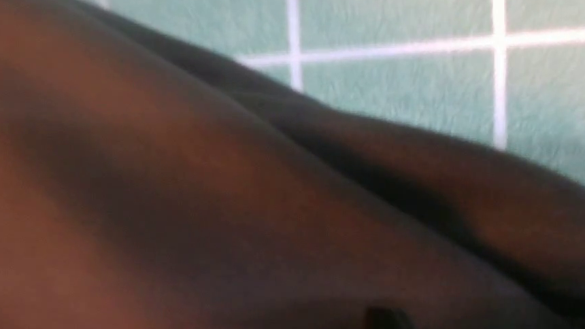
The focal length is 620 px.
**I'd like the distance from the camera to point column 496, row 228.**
Around 13.2 centimetres

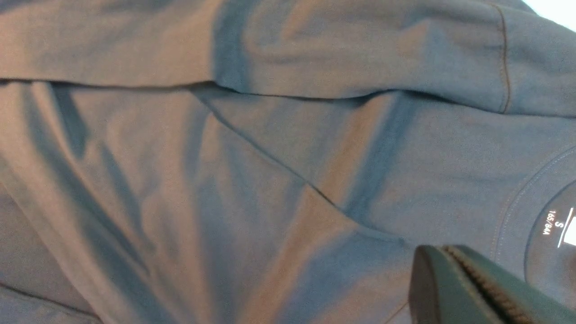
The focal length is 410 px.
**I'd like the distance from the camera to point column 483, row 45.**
Around 31.3 centimetres

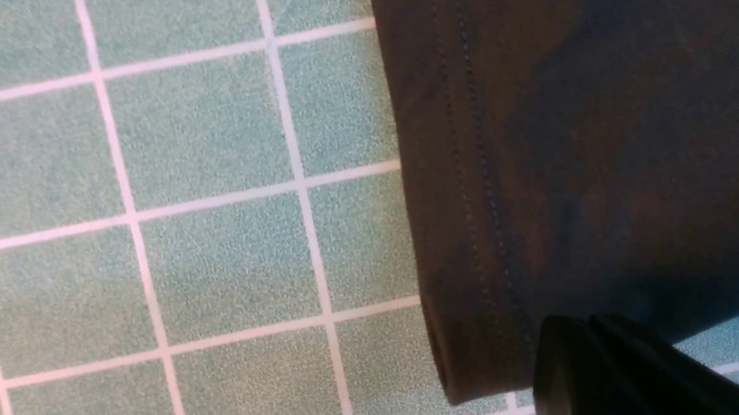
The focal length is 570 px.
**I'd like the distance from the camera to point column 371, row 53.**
Around 16.0 centimetres

